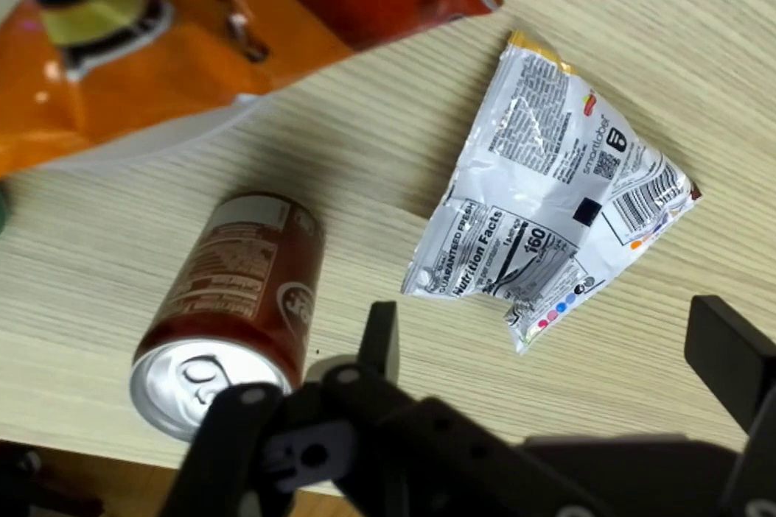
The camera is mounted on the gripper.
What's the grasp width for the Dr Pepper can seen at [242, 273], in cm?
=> 5.6 centimeters
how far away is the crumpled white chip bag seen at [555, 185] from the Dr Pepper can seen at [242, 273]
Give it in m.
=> 0.138 meters
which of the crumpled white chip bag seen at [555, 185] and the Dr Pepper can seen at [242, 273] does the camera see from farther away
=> the crumpled white chip bag
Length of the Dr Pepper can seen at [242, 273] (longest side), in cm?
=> 11.2 centimeters
